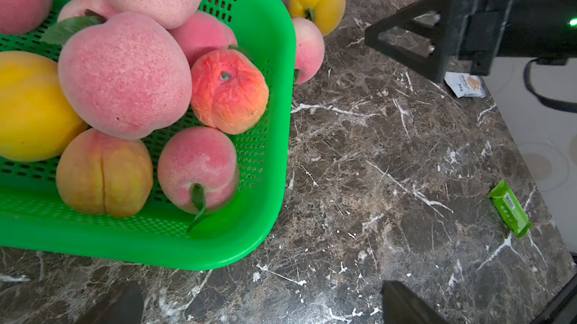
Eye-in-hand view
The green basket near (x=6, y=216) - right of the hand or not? no
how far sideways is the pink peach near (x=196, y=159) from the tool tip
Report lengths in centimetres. 5.1 centimetres to the left
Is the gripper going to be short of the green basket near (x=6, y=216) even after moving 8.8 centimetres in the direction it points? no
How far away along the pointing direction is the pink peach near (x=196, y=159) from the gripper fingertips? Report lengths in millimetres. approx. 118 millimetres
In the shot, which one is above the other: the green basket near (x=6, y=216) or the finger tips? the green basket near (x=6, y=216)
